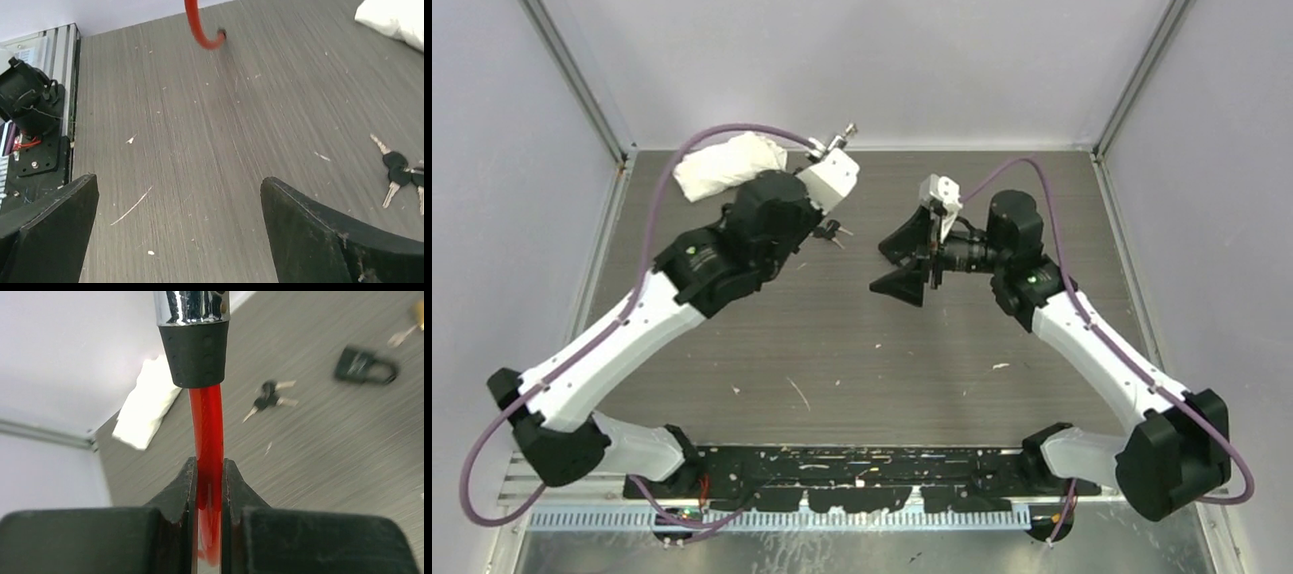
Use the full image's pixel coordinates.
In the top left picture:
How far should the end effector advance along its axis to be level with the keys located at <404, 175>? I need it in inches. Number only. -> 5.8
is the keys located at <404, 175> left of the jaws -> No
